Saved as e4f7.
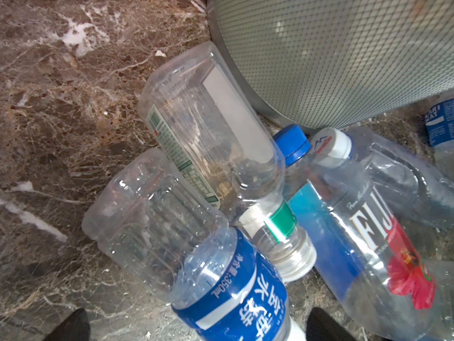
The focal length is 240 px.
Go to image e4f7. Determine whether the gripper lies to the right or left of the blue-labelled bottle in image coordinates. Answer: Right
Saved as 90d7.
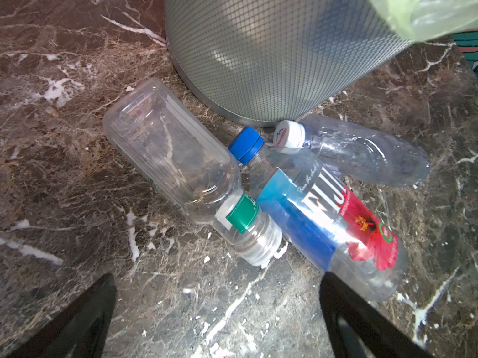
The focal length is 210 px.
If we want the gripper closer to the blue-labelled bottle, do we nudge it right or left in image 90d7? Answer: Right
